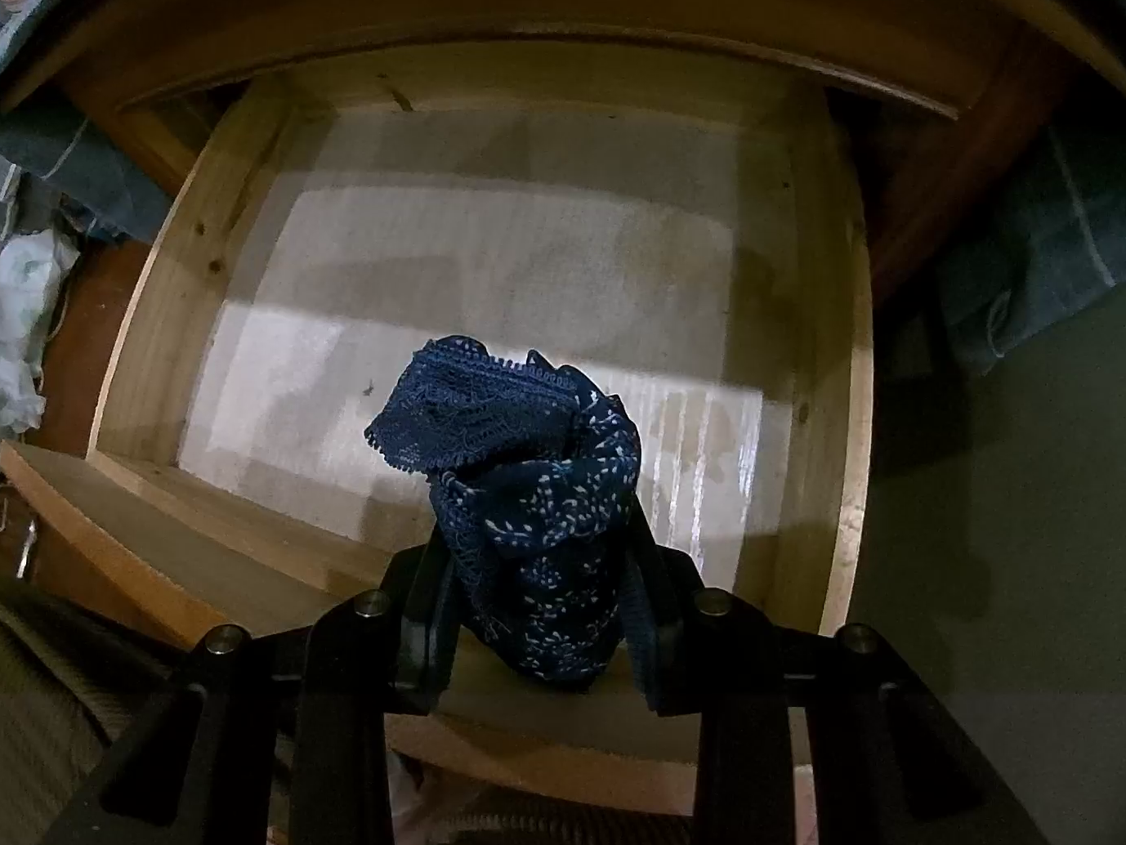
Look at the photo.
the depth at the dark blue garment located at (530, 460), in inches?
Depth: 3.7 in.
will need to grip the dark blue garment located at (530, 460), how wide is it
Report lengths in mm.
Something like 44 mm.
